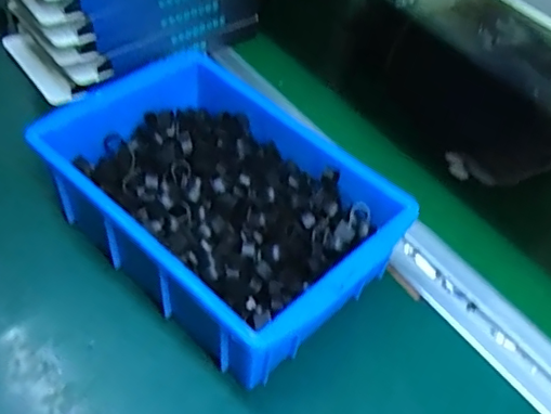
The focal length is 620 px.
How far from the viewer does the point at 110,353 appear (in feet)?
1.175

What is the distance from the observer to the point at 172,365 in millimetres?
349

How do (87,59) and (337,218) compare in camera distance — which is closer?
(337,218)

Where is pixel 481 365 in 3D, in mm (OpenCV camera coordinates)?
(123, 95, 367)

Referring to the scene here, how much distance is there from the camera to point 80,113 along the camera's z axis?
40.0 cm

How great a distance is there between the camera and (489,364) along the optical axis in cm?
36.8

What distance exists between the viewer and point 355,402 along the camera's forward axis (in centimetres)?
34.0

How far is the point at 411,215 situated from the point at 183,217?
5.10 inches

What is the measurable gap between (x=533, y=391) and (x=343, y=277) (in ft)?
0.465

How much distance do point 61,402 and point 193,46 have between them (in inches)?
12.76

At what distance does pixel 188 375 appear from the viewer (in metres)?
0.346

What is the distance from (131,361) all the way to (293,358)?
0.092 m

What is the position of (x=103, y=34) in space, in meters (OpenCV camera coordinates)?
(-0.130, -0.131, 0.478)

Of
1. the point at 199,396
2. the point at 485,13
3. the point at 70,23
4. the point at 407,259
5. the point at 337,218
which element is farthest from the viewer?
the point at 485,13

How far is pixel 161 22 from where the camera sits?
0.505 metres

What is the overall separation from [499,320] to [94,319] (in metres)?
0.251

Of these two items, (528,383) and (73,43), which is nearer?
(528,383)

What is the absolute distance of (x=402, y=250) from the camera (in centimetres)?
41.8

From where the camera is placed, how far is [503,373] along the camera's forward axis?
365mm

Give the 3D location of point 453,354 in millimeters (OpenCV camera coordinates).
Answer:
(107, 89, 371)

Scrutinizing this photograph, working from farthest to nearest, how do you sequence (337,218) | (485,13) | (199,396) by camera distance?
(485,13) > (337,218) > (199,396)

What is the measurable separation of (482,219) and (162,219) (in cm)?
25.6

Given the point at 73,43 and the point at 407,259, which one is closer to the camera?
the point at 407,259
